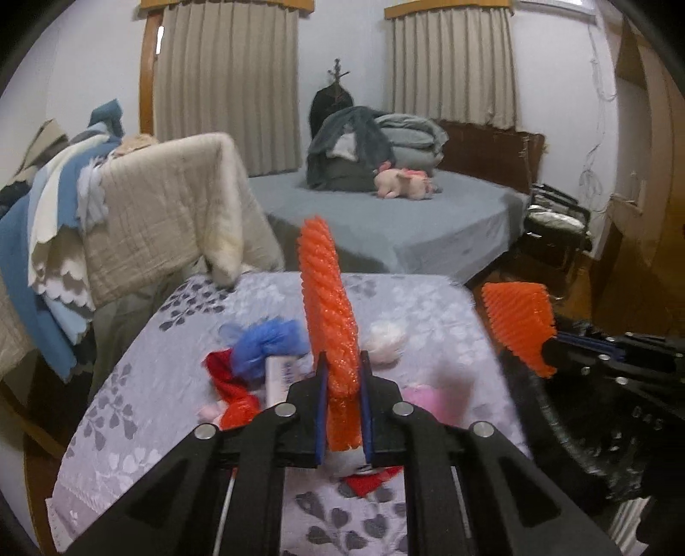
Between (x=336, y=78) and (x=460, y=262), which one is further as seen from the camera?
(x=336, y=78)

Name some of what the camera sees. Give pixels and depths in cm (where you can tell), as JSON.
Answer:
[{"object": "tabletop", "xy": [141, 385], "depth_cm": 27.0}, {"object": "orange bubble-wrap sheet", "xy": [328, 308], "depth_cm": 13.2}, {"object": "white box", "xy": [278, 379], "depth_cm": 24.0}, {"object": "blue mesh puff", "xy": [268, 342]}, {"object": "white puff", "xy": [388, 338], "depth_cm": 30.7}, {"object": "pink pouch", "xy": [433, 396]}]

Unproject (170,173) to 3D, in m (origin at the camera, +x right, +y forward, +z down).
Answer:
(-0.328, 0.384, -0.226)

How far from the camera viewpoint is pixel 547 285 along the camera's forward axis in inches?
54.13

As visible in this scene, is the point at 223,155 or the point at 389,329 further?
the point at 223,155

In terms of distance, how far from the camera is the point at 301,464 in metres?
0.067

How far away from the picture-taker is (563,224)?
105.7 centimetres

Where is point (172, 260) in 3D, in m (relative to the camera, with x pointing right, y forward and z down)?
(-0.359, 0.468, -0.065)

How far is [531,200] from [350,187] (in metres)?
1.101

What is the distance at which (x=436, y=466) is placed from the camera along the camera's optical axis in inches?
2.11

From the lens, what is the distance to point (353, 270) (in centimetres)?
78.8

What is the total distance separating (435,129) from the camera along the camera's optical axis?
4.089 feet

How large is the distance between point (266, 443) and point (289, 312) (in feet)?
1.190

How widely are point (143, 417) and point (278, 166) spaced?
2699 millimetres

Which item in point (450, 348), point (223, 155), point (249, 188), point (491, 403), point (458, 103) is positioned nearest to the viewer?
point (491, 403)

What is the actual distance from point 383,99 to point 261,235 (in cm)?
292.5

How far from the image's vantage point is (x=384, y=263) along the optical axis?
27.49 inches

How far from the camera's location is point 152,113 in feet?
4.563
